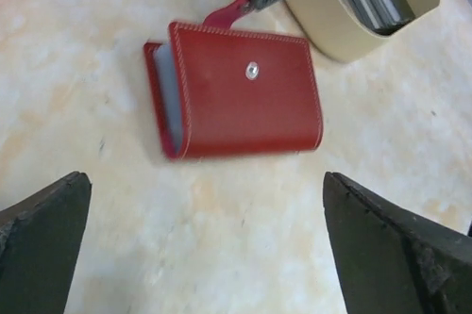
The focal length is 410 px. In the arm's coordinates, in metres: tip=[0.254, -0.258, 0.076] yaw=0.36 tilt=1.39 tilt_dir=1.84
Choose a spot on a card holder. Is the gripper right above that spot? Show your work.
Card holder: pixel (231, 75)
Where the gripper would land: (141, 223)
Gap right in the picture ≈ 0.034 m
Gap up in the picture ≈ 0.080 m
Picture right, in the arm's axes = (cos(yaw), sin(yaw)) = (cos(0.36), sin(0.36)) = (0.936, 0.352)
Picture up, in the arm's axes = (-sin(yaw), cos(yaw)) = (-0.352, 0.936)
Move = gap right × picture right + gap up × picture up = 0.034 × (0.936, 0.352) + 0.080 × (-0.352, 0.936) = (0.004, 0.087) m
Goal = tip + move = (0.254, -0.258) + (0.004, 0.087) = (0.258, -0.171) m
Distance to move = √(0.004² + 0.087²) = 0.087 m
Lined up (within 0.02 m)? 0.087 ≥ 0.02, so no
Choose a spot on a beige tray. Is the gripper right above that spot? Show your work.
Beige tray: pixel (343, 39)
Where the gripper would land: (141, 223)
Gap right in the picture ≈ 0.140 m
Gap up in the picture ≈ 0.154 m
Picture right, in the arm's axes = (cos(yaw), sin(yaw)) = (cos(0.36), sin(0.36)) = (0.936, 0.352)
Picture up, in the arm's axes = (-sin(yaw), cos(yaw)) = (-0.352, 0.936)
Move = gap right × picture right + gap up × picture up = 0.140 × (0.936, 0.352) + 0.154 × (-0.352, 0.936) = (0.077, 0.193) m
Goal = tip + move = (0.254, -0.258) + (0.077, 0.193) = (0.331, -0.065) m
Distance to move = √(0.077² + 0.193²) = 0.208 m
Lined up (within 0.02 m)? 0.208 ≥ 0.02, so no
